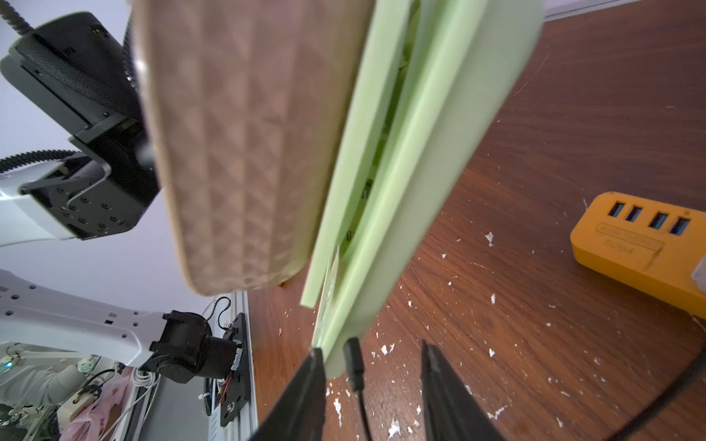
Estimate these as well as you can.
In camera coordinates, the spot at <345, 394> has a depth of 0.29 m.
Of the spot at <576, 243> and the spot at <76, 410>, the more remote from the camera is the spot at <76, 410>.
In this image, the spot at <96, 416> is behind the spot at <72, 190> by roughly 0.38 m.
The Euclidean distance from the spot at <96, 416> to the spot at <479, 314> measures 0.92 m.
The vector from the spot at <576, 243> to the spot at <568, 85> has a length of 0.21 m.
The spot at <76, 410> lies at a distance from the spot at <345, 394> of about 0.76 m.
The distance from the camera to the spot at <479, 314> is 0.23 m.
